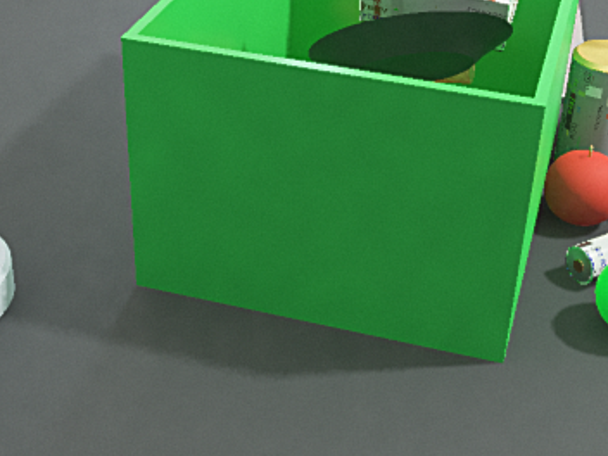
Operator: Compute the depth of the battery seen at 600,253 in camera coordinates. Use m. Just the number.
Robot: 0.922
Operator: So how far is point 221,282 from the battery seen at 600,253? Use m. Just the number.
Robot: 0.311
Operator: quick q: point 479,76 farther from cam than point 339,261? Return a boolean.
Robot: true
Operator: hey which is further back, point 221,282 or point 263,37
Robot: point 263,37
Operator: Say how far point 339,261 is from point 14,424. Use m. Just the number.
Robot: 0.260
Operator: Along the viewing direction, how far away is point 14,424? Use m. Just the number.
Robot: 0.784
